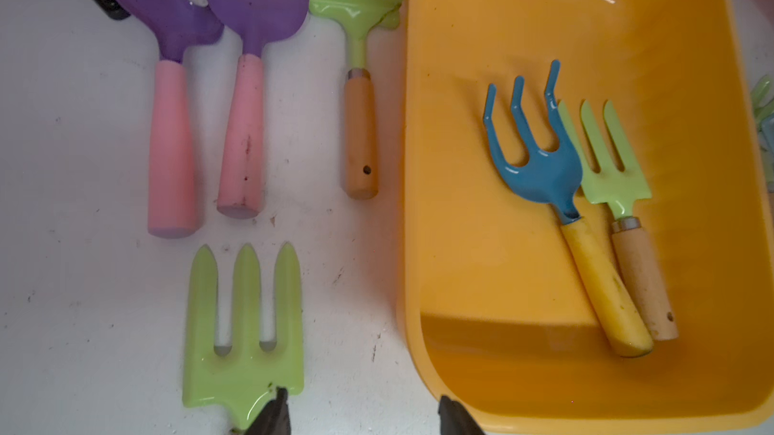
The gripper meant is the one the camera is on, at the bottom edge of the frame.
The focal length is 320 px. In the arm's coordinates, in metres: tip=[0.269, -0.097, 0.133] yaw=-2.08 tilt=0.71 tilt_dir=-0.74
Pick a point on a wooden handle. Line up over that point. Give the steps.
Wooden handle: pixel (361, 157)
Where the gripper would land: (325, 362)
Offset right in the image ≈ 0.019 m
Offset up in the image ≈ 0.125 m
Image right, in the arm's axes = (cos(yaw), sin(yaw)) = (cos(-2.08), sin(-2.08)) = (-0.487, -0.873)
Image up, in the arm's axes = (-sin(yaw), cos(yaw)) = (0.873, -0.487)
Move = offset right · image right + offset up · image up = 0.019 · (-0.487, -0.873) + 0.125 · (0.873, -0.487) = (0.100, -0.077) m
New position = tip + move = (0.269, -0.097) + (0.100, -0.077) = (0.369, -0.174) m
Length of the move = √(0.100² + (-0.077)²) = 0.126 m
Lined up before moving (within 0.02 m)? 0.126 ≥ 0.02, so no
